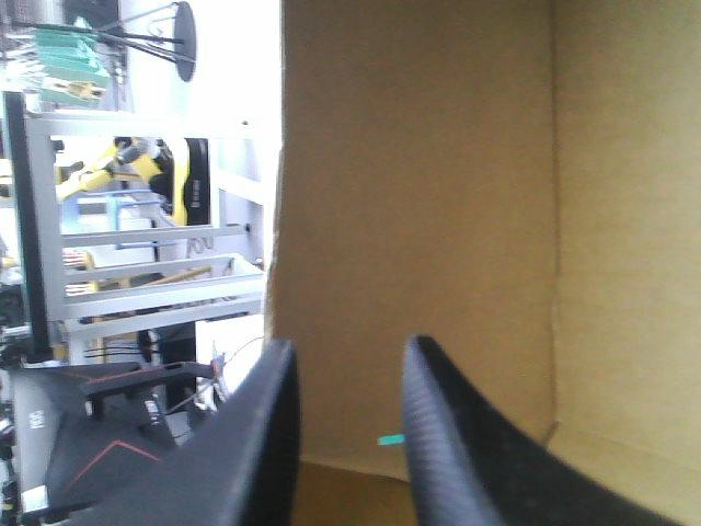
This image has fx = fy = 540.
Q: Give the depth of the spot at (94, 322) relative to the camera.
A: Around 1.97 m.
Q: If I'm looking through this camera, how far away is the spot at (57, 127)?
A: Depth: 1.52 m.
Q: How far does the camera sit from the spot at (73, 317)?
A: I'd say 1.78 m.
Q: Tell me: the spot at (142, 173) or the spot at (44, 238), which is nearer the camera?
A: The spot at (44, 238) is closest.
